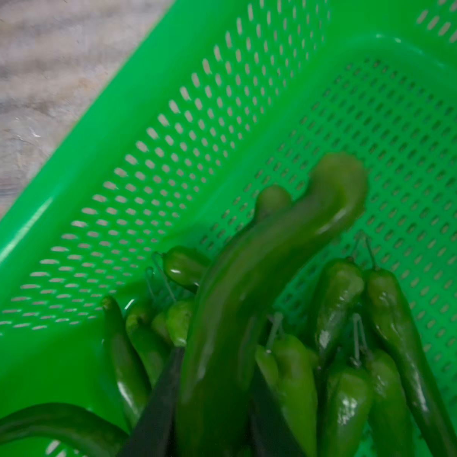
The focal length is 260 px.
<question>Which way and how far, horizontally and vertically, to line the fingers up with the container at (442, 88)?</question>
<answer>149 mm right and 85 mm up to line up with the container at (442, 88).</answer>
<question>Please say distance from gripper finger tip until the slim green pepper at (132, 383).</question>
<answer>About 70 mm straight-line.</answer>
<question>how far do I still have to push forward to be even with the container at (442, 88)</question>
<answer>121 mm ahead.</answer>
